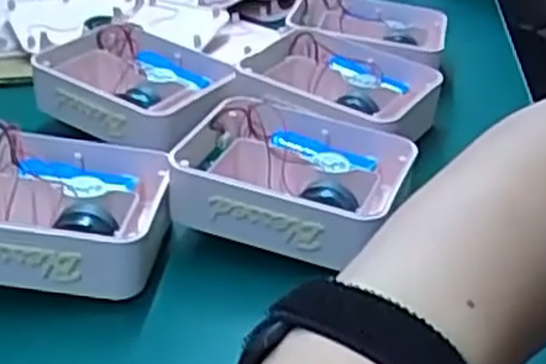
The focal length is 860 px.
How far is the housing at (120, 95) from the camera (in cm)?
62.3
